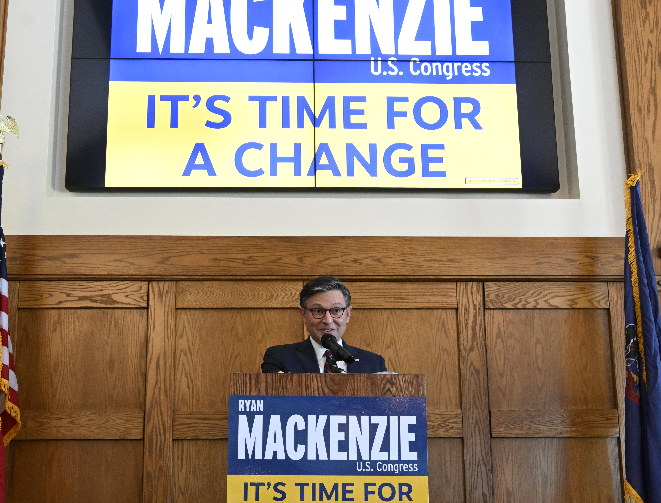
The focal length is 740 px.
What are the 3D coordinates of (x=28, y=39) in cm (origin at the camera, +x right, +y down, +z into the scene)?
(-161, -113, 390)

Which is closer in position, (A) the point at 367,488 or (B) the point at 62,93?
(A) the point at 367,488

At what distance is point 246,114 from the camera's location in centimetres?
396

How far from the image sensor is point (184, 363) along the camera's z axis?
142 inches

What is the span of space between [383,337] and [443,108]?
1310 mm

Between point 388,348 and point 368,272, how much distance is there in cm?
39

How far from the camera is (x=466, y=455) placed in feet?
11.7

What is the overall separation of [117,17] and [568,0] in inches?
99.2

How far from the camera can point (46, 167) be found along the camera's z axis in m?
3.76

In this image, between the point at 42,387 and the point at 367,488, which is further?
the point at 42,387

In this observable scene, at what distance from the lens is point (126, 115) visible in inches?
155

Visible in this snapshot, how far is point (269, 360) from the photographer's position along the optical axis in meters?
2.83

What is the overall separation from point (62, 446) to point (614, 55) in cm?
354

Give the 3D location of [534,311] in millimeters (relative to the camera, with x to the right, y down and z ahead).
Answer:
(1038, 304, 3749)

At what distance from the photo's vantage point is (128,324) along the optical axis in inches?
143

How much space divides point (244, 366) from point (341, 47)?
182 cm

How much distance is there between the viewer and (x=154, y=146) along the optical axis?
3.90 metres

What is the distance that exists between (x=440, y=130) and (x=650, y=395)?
1.69 meters

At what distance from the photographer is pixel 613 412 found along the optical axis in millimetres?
3642

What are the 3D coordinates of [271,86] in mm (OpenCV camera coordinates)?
(-322, -900, 3994)

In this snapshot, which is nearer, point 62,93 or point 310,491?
point 310,491
